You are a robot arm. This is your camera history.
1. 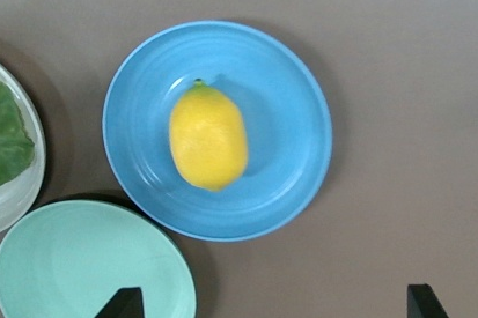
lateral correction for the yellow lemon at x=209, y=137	left
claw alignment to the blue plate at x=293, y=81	0.2 centimeters right and 7.4 centimeters up
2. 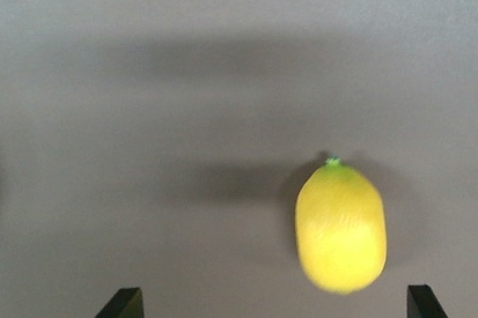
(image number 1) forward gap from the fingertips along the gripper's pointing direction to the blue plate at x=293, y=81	22.1 centimeters
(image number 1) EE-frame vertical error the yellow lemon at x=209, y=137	3.3 centimeters up
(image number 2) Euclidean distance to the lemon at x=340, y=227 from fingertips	11.0 centimeters
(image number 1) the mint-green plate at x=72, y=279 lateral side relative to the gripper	left
